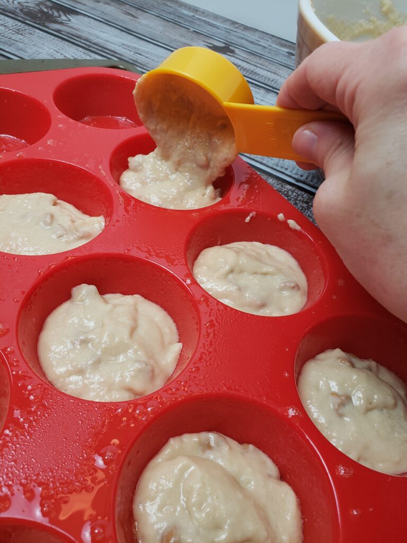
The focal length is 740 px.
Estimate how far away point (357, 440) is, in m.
0.294
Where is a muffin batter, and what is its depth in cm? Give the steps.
Position in the image: (108, 345)
Endpoints: (38, 343), (180, 348)
Span in pixels = √((180 − 38)² + (348 − 343)²) = 142 px
Real span ≈ 6.0 cm
Depth = focal length × real span ÷ span in pixels = 740 × 6.0 ÷ 142 = 31.3 cm
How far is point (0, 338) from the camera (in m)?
0.292
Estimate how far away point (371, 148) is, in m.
0.257
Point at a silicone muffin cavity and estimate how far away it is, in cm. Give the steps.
Position in the image: (109, 283)
Endpoints: (24, 299), (190, 296)
Span in pixels = √((190 − 24)² + (299 − 296)²) = 166 px
Real span ≈ 7.4 cm
Depth = focal length × real span ÷ span in pixels = 740 × 7.4 ÷ 166 = 33.0 cm
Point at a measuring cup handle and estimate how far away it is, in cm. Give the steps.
Position in the image: (272, 128)
Endpoints: (234, 130), (348, 122)
Span in pixels = √((348 − 234)² + (130 − 122)²) = 114 px
Real span ≈ 5.1 cm
Depth = focal length × real span ÷ span in pixels = 740 × 5.1 ÷ 114 = 33.1 cm
